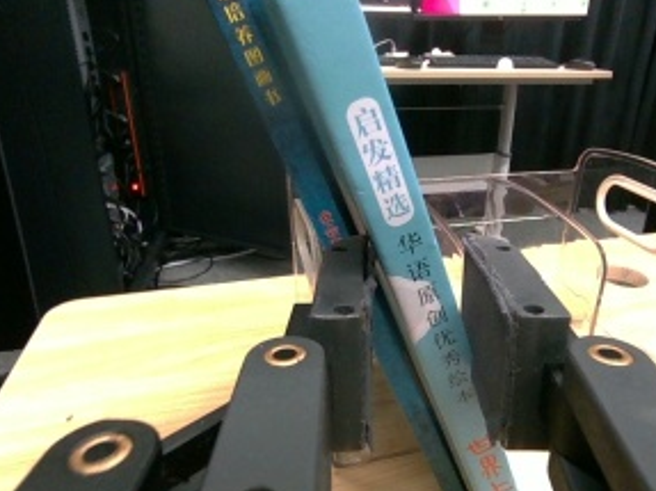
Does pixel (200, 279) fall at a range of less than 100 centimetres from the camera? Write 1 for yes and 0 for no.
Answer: 0
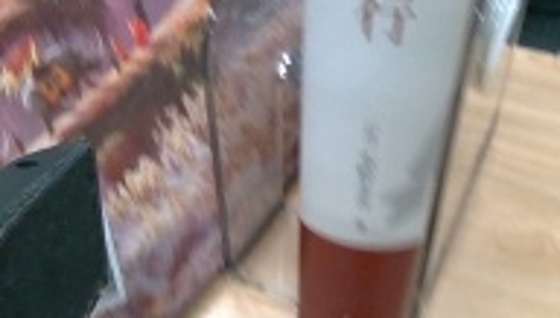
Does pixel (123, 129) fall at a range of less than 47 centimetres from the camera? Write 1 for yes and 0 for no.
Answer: 1
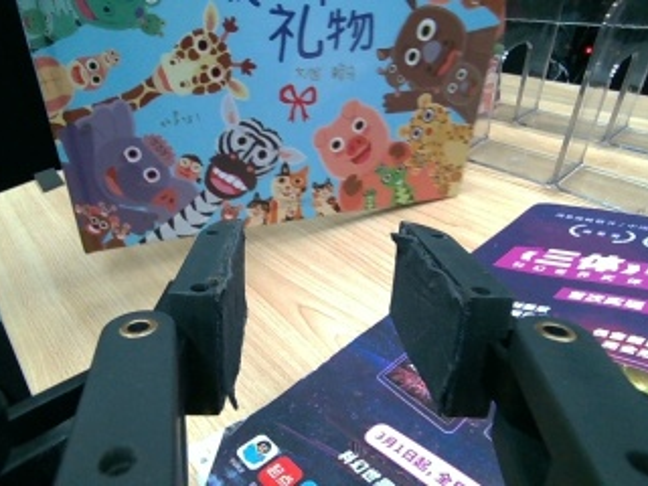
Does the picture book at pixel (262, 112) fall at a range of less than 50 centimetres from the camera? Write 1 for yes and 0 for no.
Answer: 1
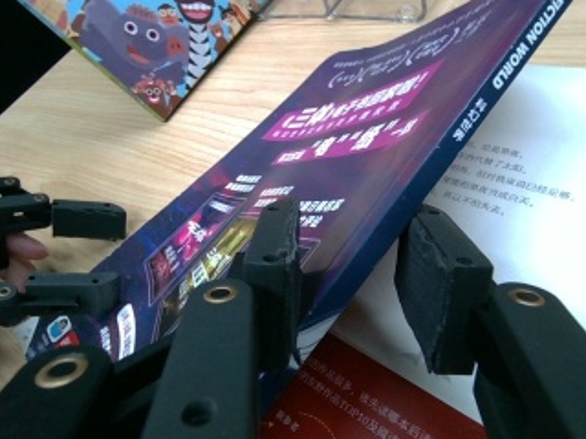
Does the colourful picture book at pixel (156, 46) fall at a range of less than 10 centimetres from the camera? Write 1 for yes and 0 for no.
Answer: 0
